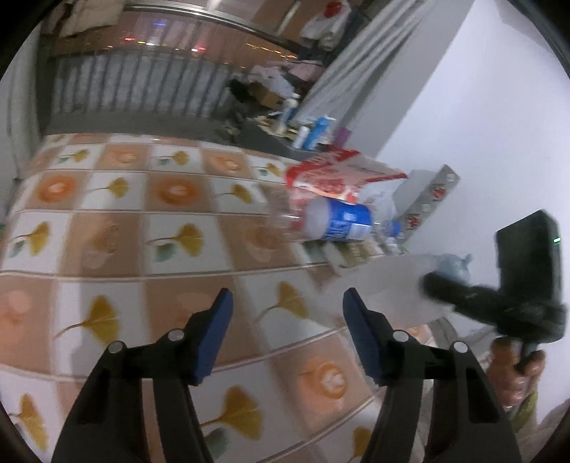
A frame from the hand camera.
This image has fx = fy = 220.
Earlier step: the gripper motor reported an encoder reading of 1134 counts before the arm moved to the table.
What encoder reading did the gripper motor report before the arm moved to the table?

1134 counts

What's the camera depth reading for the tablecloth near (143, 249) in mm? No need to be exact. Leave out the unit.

200

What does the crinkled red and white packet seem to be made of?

It seems to be made of thin, flexible plastic film.

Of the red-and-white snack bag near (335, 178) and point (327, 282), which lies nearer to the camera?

point (327, 282)

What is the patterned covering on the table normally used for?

It is used to protect and decorate the tabletop.

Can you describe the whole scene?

A table with a checked, floral-patterned cover has a cluster of packets and other items near its far right edge. Black gripper fingers reach in from the bottom, and another black device is at the right. A railing-like set of bars and some clutter are visible in the background.

